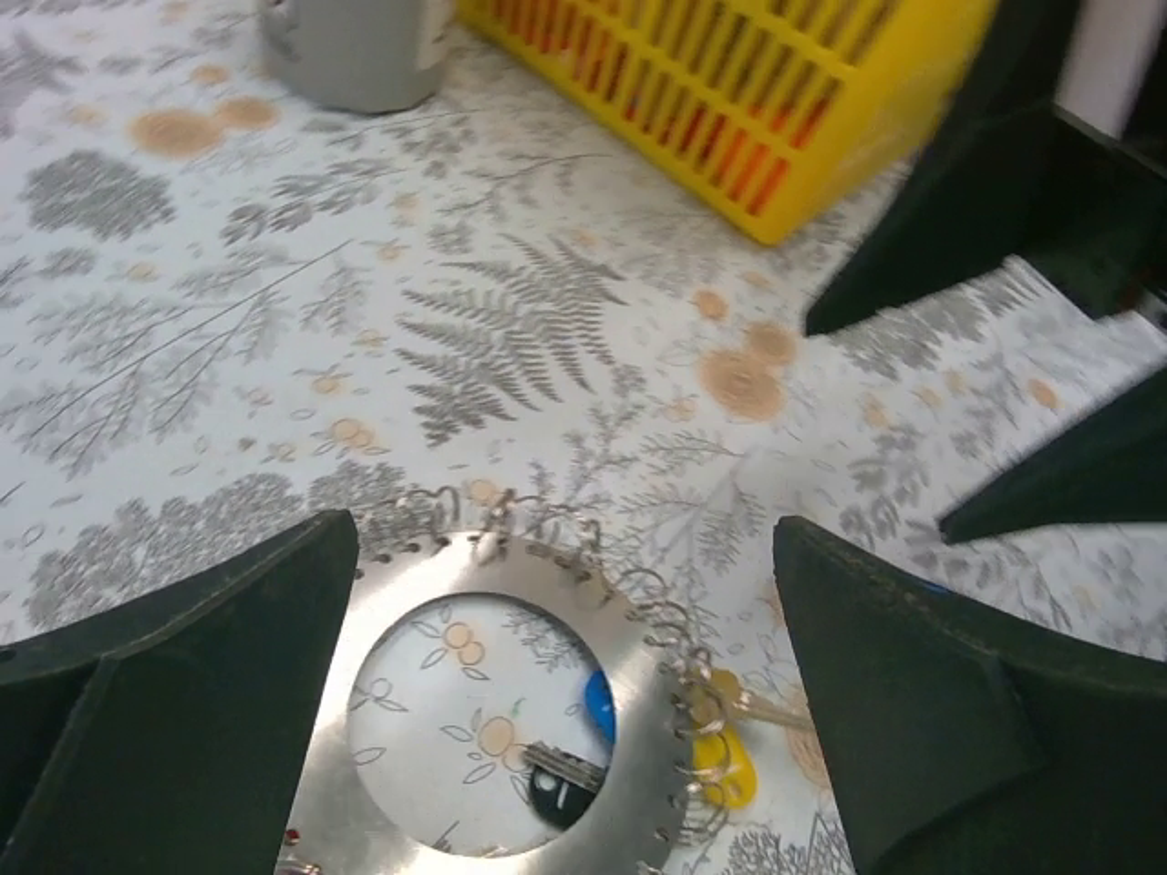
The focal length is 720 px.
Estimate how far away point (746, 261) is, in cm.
42.8
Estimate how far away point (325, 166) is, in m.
0.376
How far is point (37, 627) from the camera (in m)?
0.217
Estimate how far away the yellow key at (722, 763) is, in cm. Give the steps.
Real span ≈ 2.5 cm
Endpoints: (711, 736), (740, 807)
Span in the image = √((740 − 711)² + (807 − 736)²) = 77 px
Depth = focal length × real span ÷ span in the image = 720 × 2.5 ÷ 77 = 23.4 cm
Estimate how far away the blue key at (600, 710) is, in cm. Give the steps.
Real span ≈ 2.2 cm
Endpoints: (591, 676), (610, 743)
Span in the image = √((610 − 591)² + (743 − 676)²) = 70 px
Depth = focal length × real span ÷ span in the image = 720 × 2.2 ÷ 70 = 22.6 cm
